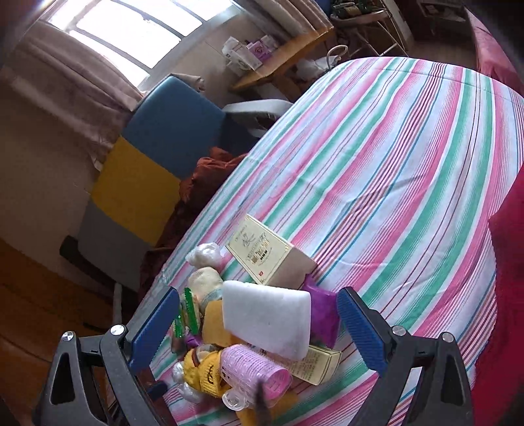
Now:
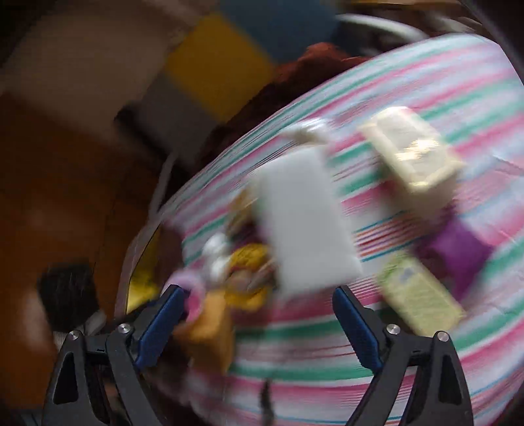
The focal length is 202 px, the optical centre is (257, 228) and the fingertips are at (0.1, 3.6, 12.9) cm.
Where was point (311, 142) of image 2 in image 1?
[206, 263]
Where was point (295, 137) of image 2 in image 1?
[195, 262]
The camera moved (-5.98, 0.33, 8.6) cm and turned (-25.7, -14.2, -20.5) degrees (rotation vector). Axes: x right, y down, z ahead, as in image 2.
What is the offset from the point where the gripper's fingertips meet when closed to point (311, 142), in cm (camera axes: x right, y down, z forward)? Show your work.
Same point in image 1: (206, 263)
Lens distortion: too large to triangulate
Depth ~ 22.9 cm
Right of the camera ~ 6.7 cm
Down from the camera ~ -10.8 cm
Offset = (right, down, depth) - fingertips = (6.7, -10.8, 22.9) - (0.1, 3.6, 12.9) = (6.6, -14.4, 10.0) cm
Between the fingers? no
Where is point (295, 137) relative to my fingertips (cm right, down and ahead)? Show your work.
Same point in image 1: (195, 262)
Lens distortion: too large to triangulate
Depth ~ 24.7 cm
Right of the camera ~ 5.0 cm
Down from the camera ~ -12.2 cm
Offset = (right, down, depth) - fingertips = (5.0, -12.2, 24.7) - (0.1, 3.6, 12.9) = (4.9, -15.8, 11.8) cm
Between the fingers? no
